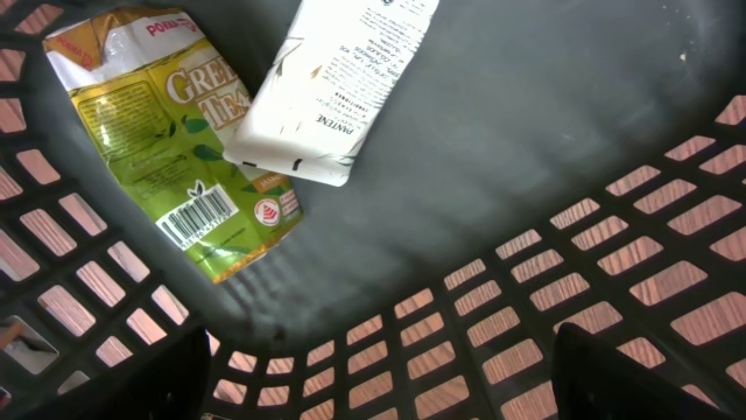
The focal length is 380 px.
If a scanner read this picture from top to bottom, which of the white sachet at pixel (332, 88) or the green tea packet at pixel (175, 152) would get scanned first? the white sachet
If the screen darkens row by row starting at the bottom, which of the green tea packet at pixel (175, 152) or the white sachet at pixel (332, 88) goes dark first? the green tea packet
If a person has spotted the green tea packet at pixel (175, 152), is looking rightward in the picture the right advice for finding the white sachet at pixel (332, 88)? yes
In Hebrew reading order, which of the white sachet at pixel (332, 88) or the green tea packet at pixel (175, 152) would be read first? the white sachet
